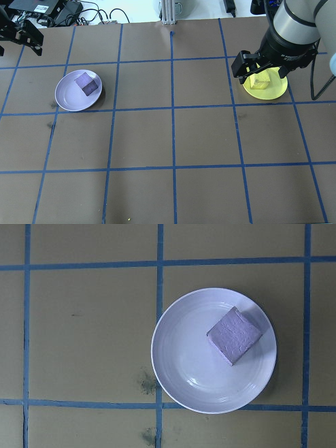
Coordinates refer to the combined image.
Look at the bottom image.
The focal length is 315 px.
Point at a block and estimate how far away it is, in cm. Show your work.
Location: (234, 335)
Edges: (219, 321), (248, 350)
Span in the image = sqrt((248 - 219)**2 + (350 - 321)**2) = 41 px
Physical span ~ 5.9 cm
Distance = focal length * physical span / span in the image = 315 * 5.9 / 41 = 45.3 cm
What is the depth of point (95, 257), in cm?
54.0
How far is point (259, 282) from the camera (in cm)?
51.1
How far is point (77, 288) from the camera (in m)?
0.544
